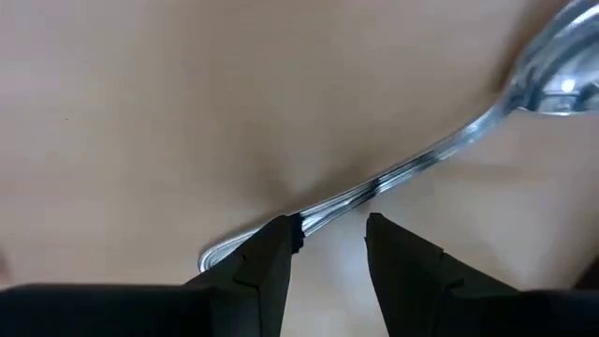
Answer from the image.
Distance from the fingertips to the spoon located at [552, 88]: 7.9 centimeters.
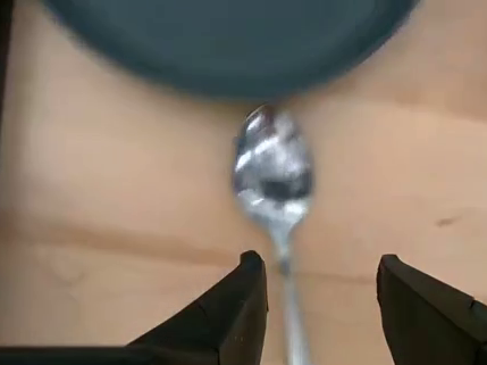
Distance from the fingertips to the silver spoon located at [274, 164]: 8.2 centimeters.
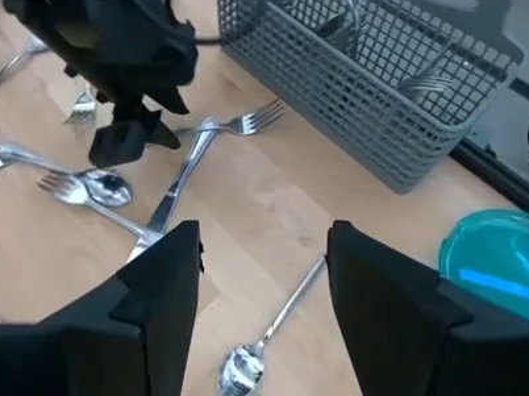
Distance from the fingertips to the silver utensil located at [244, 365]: 30.4 centimeters.
